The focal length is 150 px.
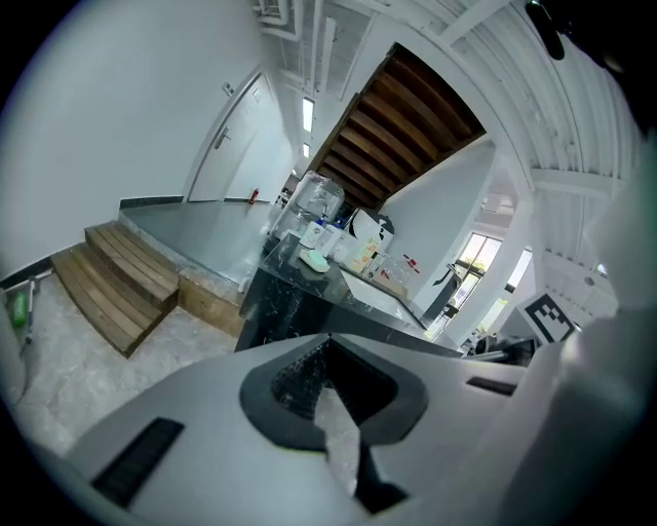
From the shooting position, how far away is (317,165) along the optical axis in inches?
90.67

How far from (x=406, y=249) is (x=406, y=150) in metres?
1.30

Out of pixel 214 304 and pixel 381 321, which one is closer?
pixel 381 321

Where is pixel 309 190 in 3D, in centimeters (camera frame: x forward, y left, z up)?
(157.4, 20.9, 75.8)

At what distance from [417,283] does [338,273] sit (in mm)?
1079

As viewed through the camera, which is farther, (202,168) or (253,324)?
(202,168)

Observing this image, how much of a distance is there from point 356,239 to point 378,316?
1.11m

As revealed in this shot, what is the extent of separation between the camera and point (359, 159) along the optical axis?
2.04 meters

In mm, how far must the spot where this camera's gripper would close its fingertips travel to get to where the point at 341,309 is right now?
274

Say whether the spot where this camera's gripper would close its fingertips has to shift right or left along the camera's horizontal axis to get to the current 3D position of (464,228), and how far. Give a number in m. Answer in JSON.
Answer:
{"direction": "right", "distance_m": 1.215}

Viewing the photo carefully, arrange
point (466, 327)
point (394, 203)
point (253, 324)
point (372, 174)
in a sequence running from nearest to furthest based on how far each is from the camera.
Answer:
point (253, 324), point (466, 327), point (372, 174), point (394, 203)

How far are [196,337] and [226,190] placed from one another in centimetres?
258.6

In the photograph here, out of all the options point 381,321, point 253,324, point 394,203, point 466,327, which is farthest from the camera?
point 394,203

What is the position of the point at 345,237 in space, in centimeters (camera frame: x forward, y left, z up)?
(140.9, -15.1, 21.4)

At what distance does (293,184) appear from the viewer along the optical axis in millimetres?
4840

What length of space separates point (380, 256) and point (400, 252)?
1051 millimetres

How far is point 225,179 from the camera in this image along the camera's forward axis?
6.976 ft

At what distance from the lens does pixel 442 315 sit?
8.919 ft

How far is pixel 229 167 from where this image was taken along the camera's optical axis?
6.699 ft

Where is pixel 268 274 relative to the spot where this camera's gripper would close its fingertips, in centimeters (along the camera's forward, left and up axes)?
(20.9, 13.8, 2.4)

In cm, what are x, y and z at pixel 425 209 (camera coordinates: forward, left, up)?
(163.4, -115.7, 62.4)

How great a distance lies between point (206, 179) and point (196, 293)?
185.0 cm

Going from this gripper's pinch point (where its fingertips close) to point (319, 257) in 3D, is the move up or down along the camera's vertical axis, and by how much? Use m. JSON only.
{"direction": "up", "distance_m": 0.066}

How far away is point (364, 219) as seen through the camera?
5.760 feet

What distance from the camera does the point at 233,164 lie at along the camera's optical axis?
209.2 cm

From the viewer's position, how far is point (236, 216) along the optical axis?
2.26 meters

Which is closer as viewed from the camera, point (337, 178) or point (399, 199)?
point (399, 199)
